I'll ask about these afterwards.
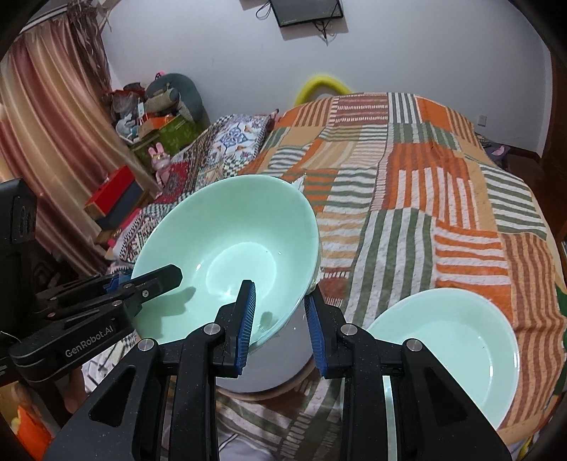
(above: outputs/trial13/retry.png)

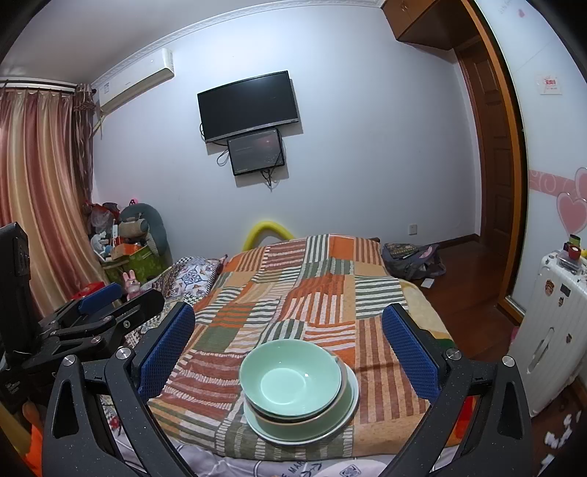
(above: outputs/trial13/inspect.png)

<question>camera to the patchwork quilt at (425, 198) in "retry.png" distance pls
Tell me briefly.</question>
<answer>It's roughly 261 mm from the lens.</answer>
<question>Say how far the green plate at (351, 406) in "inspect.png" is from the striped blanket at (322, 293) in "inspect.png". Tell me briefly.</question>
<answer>Straight line: 362 mm.</answer>
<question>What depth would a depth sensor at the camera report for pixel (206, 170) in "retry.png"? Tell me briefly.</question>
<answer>743 mm or so.</answer>
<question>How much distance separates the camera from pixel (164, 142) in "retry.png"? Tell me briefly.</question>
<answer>It's about 1256 mm away.</answer>
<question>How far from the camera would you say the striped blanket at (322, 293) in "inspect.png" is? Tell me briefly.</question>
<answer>I'd say 609 mm.</answer>
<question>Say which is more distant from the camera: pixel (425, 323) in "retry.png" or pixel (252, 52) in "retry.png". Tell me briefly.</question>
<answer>Pixel (252, 52) in "retry.png" is further.</answer>
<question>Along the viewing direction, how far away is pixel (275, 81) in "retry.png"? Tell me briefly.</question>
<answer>Around 1223 mm.</answer>
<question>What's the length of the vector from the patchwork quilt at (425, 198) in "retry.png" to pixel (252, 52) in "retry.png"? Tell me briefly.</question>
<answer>~1466 mm</answer>
